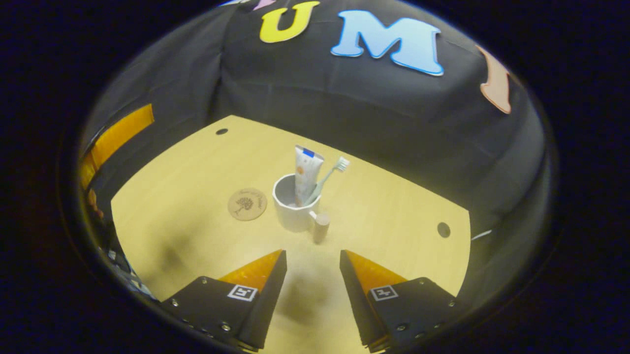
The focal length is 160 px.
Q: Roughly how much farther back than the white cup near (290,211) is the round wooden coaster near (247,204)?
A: 102 mm
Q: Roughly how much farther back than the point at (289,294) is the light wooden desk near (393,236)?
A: 82 mm
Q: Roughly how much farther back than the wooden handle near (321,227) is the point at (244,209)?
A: 117 mm
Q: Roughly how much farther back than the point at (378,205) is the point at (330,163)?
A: 95 mm
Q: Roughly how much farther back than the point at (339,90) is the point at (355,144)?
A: 92 mm
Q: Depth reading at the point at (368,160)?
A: 497 mm
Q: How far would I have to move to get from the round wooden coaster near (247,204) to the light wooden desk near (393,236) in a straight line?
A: 336 mm
